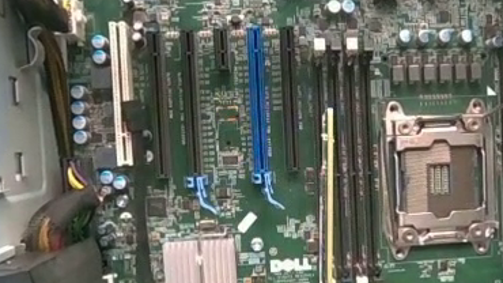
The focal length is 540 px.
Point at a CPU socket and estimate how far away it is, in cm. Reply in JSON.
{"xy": [437, 157], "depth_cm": 34.9}
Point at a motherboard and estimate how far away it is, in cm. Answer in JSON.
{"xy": [263, 71], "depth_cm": 33.4}
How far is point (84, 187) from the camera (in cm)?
28.1
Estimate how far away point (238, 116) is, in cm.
33.9
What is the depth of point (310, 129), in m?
0.343
